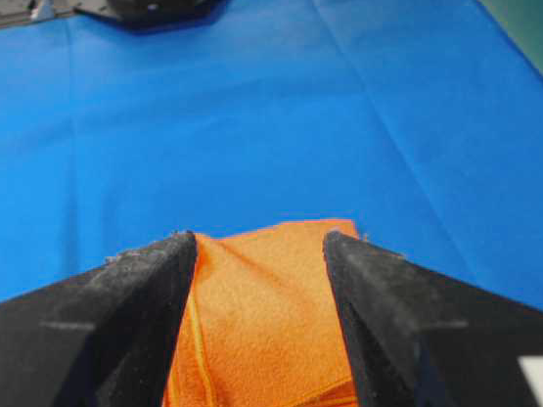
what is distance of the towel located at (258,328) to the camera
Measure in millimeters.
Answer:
I'd say 408 millimeters.
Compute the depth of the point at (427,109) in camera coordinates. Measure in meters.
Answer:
The depth is 0.584 meters.
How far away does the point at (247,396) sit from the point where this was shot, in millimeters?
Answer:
I'd say 376 millimeters.
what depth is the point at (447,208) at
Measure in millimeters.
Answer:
The point at (447,208) sits about 489 millimeters away.
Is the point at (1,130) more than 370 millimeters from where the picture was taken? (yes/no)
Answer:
Yes.
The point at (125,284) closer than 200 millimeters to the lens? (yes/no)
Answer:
Yes.
